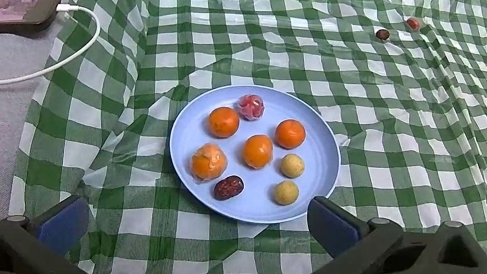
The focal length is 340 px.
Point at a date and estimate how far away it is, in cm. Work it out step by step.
Position in the image: (229, 187)
Edge pixels: (213, 194), (242, 181)
Apparent size = sqrt((242 - 213)**2 + (194 - 181)**2) = 32 px
Real size ~ 3.3 cm
Distance from the camera = focal length * real size / apparent size = 340 * 3.3 / 32 = 35.1 cm
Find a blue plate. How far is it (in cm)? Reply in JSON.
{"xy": [319, 159], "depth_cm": 38.9}
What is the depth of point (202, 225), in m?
0.33
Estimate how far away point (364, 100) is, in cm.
47.7
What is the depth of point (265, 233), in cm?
33.0
